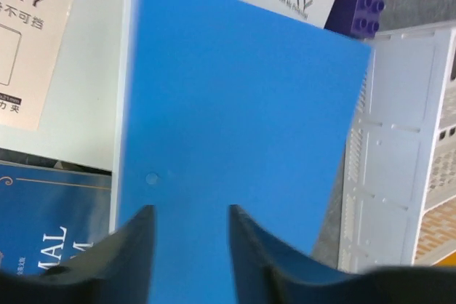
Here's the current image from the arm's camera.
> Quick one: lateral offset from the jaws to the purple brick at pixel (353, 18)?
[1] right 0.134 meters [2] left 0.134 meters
[1] right 0.134 meters
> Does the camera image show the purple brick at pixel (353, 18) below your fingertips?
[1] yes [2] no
[2] no
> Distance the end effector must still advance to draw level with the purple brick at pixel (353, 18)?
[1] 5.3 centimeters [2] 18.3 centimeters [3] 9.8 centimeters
[2] 18.3 centimeters
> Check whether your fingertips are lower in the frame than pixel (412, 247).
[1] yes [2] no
[2] no
